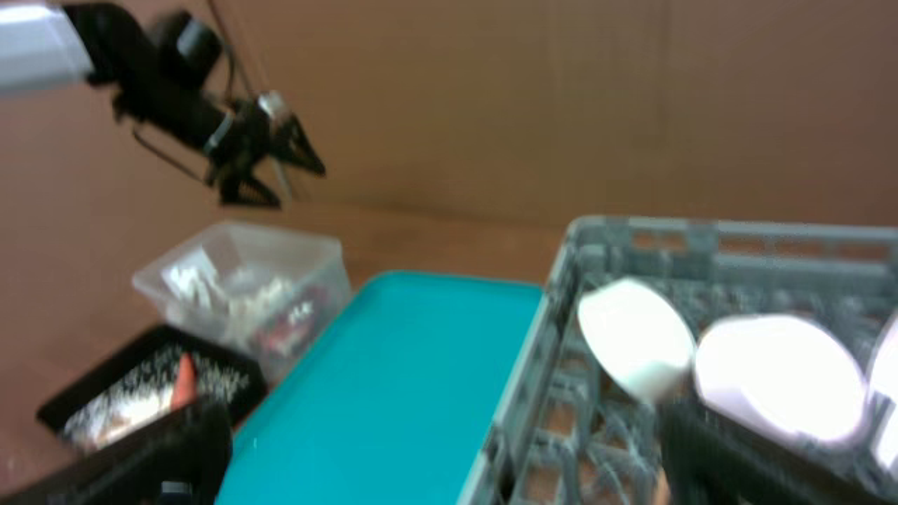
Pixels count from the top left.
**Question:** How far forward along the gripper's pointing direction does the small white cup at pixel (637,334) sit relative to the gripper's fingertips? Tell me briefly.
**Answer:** The small white cup at pixel (637,334) is 259 millimetres ahead.

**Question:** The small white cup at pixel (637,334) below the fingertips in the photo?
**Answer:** No.

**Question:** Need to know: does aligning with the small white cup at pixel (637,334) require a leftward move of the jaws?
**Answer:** no

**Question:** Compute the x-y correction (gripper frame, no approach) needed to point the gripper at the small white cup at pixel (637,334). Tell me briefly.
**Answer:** The gripper should go 166 millimetres right and 160 millimetres down.

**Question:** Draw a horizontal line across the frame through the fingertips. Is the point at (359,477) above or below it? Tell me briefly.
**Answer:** In the frame, the point at (359,477) is below the fingertips.

